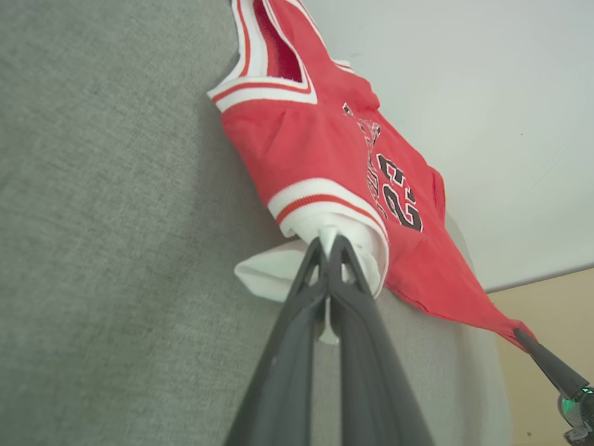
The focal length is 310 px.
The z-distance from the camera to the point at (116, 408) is 12.3 cm.
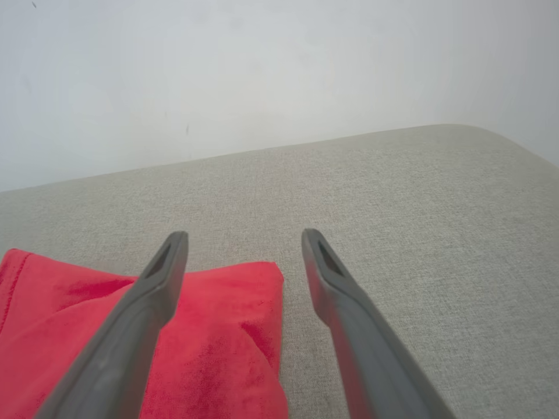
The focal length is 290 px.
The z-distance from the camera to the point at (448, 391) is 15.7 cm.
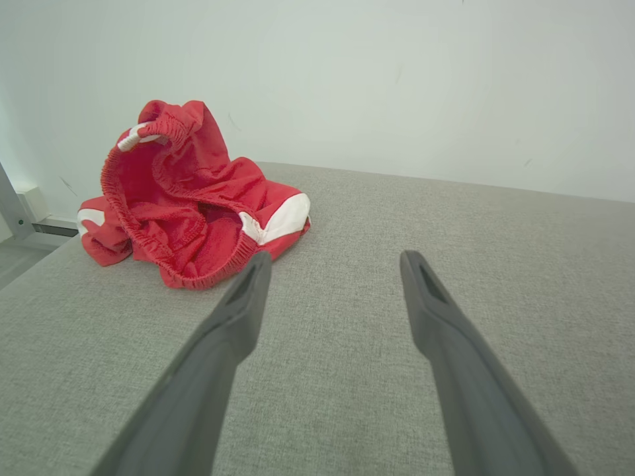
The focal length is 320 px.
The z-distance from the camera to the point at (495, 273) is 27.0 cm.
